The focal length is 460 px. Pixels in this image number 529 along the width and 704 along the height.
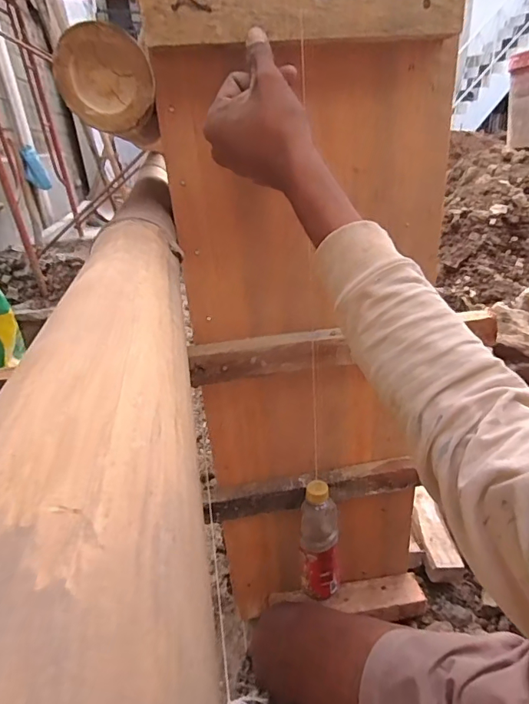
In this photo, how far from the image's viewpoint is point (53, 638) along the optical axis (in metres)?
0.06

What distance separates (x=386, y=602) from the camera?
28.29 inches

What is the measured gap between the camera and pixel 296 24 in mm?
408

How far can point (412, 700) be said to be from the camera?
431 millimetres

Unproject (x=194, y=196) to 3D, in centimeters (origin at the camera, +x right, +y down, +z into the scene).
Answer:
(-6.8, -15.3, 47.6)

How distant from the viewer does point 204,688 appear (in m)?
0.07

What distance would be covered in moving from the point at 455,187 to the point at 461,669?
214.6cm

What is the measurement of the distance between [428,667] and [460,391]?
1.098 ft

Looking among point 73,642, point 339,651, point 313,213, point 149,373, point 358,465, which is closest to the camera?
point 73,642

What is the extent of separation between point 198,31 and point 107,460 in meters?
0.41

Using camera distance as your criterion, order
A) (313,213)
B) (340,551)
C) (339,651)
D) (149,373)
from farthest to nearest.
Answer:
(340,551) > (339,651) > (313,213) > (149,373)

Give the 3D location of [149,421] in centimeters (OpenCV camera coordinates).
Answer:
(-3.1, 2.0, 12.5)

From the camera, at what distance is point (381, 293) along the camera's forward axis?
12.87 inches

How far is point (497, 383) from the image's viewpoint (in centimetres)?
30.0

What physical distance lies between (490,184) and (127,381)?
219.7 cm

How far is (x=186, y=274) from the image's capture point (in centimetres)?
51.1

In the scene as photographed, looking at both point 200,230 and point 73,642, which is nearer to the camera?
point 73,642

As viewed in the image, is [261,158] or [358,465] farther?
[358,465]

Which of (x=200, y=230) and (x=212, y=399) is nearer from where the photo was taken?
(x=200, y=230)

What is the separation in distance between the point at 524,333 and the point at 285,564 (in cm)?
101.6

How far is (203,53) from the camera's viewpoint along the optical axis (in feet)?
1.38

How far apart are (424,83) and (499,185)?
1.71m

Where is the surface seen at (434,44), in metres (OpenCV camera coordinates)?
(0.167, -0.294, 0.457)
